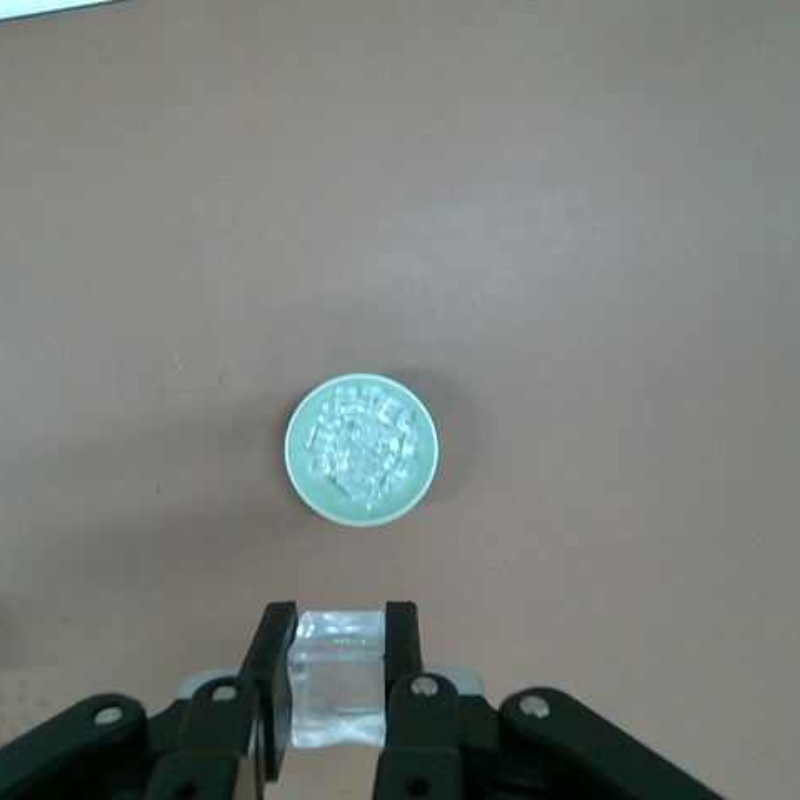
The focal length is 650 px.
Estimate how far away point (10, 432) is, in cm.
61.3
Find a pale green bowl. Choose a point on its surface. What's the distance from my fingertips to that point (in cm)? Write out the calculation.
Where the fingertips would meet: at (339, 637), depth ≈ 16.4 cm
Pale green bowl: at (317, 490), depth ≈ 58.4 cm
Forward = object depth − fingertip depth = 58.4 − 16.4 = 42.0 cm
Right of the fingertips ≈ -4.8 cm
Down from the fingertips ≈ 2.0 cm
Total distance = √(forward² + right² + down²) = √(42.0² + (-4.8)² + 2.0²) = 42.3 cm
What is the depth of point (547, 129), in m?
0.575
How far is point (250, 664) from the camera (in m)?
0.128
